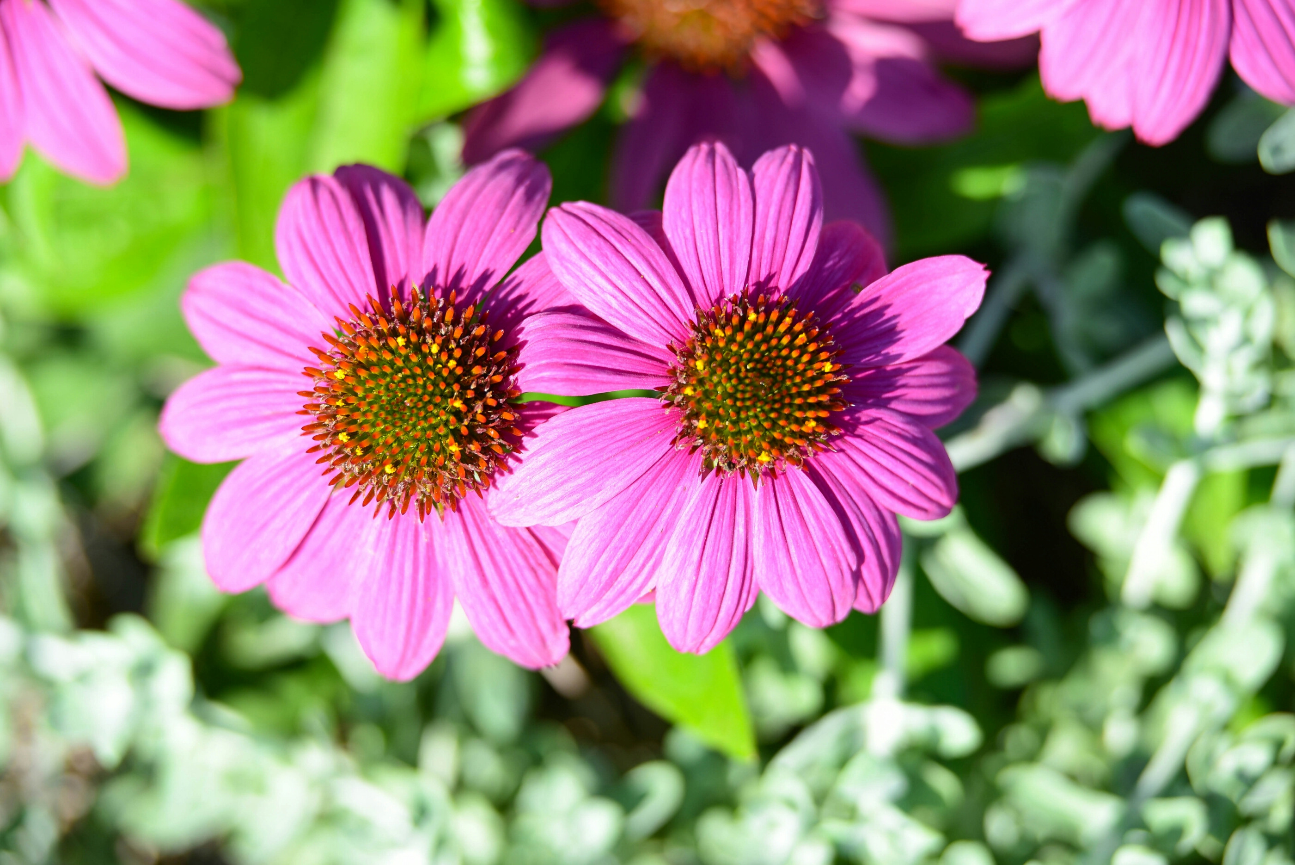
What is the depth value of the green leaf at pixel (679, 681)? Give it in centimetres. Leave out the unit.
22.5
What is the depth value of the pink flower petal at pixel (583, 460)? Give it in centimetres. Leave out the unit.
18.2
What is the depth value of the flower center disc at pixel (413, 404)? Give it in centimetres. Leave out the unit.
19.3
